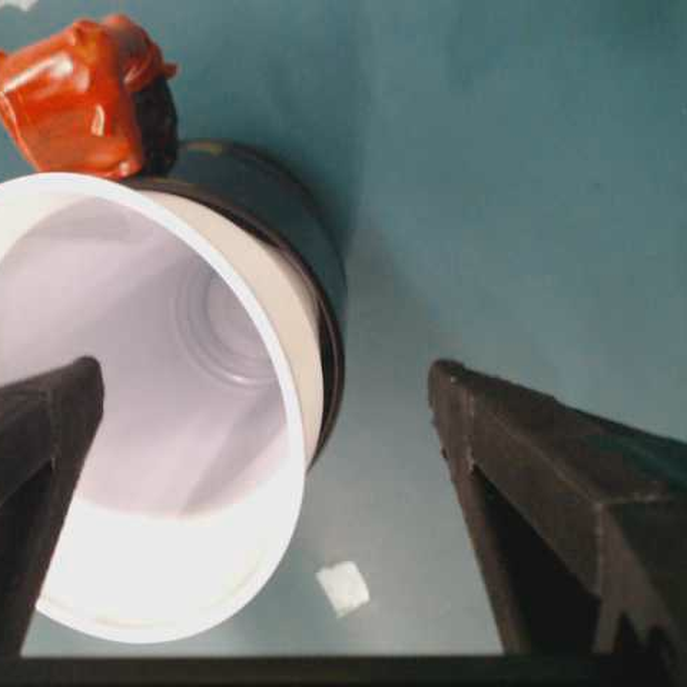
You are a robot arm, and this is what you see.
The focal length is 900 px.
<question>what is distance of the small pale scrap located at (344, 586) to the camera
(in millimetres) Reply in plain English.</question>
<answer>The distance from the camera to the small pale scrap located at (344, 586) is 265 mm.</answer>
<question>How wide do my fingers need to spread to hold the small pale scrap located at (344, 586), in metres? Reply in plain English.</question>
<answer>Measured across, the small pale scrap located at (344, 586) comes to 0.012 m.</answer>
